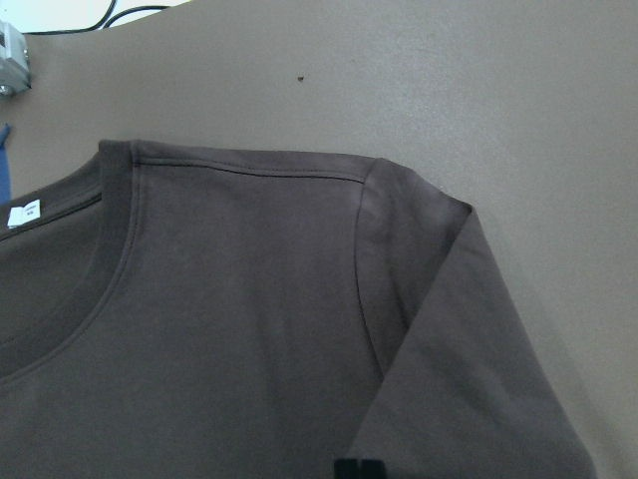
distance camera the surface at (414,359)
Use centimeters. 19.7 centimeters from the camera.
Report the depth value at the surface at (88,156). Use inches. About 10.6 inches.
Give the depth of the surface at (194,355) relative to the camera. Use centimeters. Its depth is about 22.7 centimeters.
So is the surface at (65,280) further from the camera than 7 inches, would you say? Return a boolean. true
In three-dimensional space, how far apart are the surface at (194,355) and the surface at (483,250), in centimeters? Looks like 14.9 centimeters.
